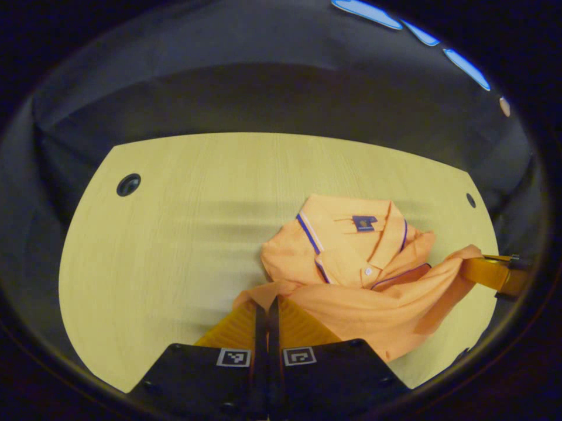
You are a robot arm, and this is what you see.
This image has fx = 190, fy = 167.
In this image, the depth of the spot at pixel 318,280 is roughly 23.1 centimeters.
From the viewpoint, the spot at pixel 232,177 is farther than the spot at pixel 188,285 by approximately 11.1 centimeters.
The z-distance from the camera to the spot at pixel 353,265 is 24.7 centimeters.
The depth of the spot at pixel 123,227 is 23.3 centimeters.
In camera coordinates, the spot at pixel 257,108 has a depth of 31.9 centimeters.
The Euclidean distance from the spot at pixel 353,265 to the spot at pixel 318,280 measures 5.9 centimeters.
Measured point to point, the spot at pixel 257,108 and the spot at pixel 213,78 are 11.5 centimeters apart.
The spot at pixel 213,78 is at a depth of 24.2 centimeters.
